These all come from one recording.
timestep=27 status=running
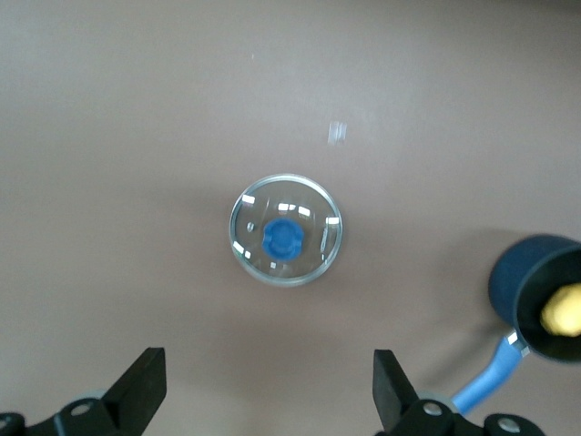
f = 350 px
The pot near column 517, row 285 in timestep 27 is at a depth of 46.0 cm.
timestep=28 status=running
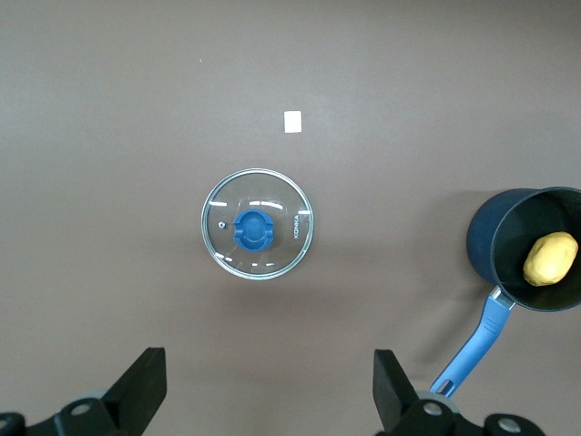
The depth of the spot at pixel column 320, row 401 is 58.0 cm.
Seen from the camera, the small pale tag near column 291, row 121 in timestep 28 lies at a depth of 52.5 cm.
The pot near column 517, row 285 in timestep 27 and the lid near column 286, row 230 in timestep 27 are 31.6 cm apart.
